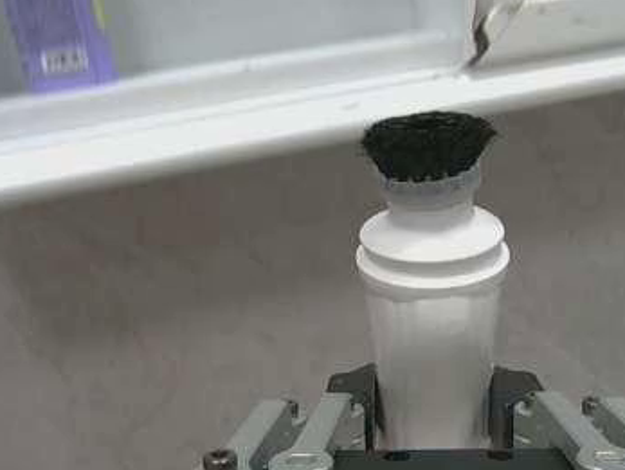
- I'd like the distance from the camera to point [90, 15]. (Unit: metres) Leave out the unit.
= 0.360
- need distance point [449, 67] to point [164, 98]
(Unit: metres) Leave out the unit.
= 0.144
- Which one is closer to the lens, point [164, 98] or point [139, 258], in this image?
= point [164, 98]
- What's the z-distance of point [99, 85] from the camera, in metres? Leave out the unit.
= 0.365
